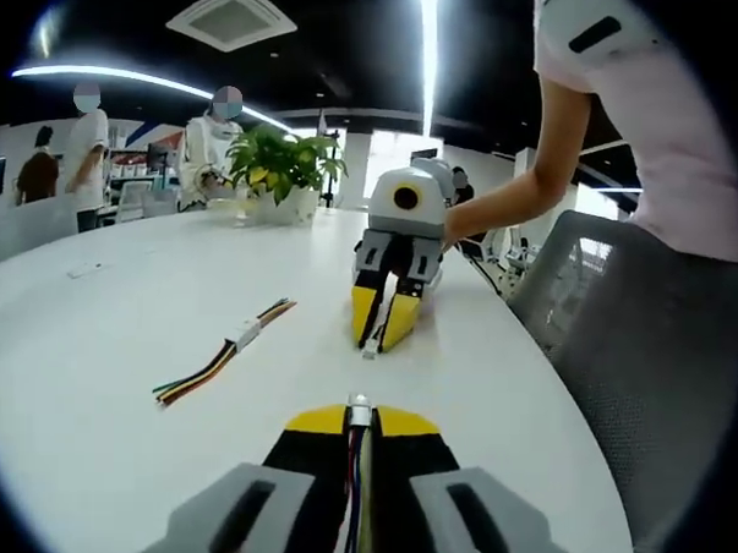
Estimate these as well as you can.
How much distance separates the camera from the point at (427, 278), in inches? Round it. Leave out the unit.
9
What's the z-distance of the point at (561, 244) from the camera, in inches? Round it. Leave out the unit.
11
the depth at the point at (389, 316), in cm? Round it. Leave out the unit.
20
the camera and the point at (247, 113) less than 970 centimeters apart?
Yes
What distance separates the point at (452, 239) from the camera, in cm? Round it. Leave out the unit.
35
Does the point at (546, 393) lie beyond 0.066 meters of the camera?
Yes
